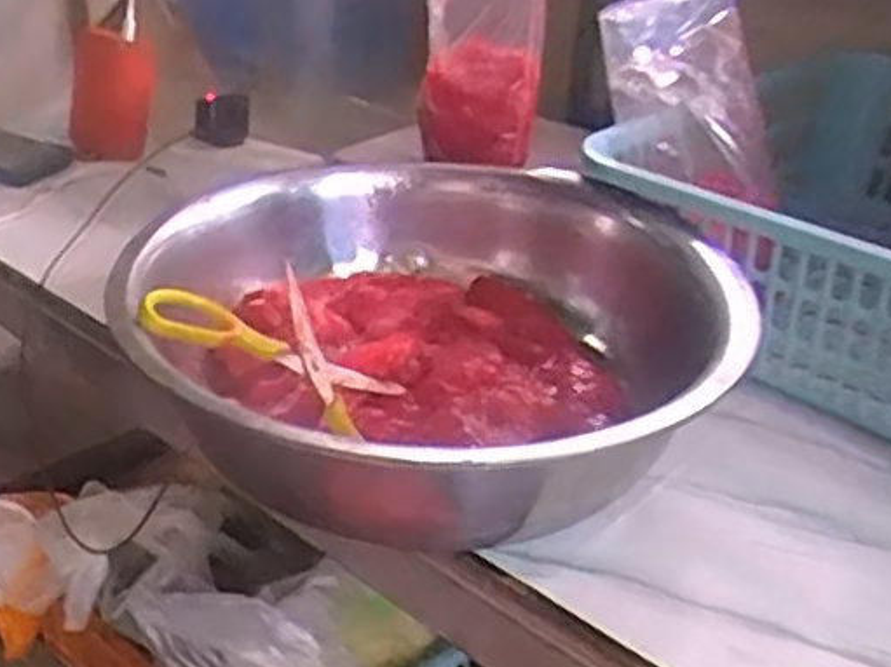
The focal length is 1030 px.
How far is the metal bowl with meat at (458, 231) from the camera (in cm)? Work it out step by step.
Edges: (110, 334), (760, 334)
Real size ~ 38.9 cm
Apparent size = 760 - 110 = 650 px
Distance = focal length * real size / apparent size = 1030 * 38.9 / 650 = 61.6 cm
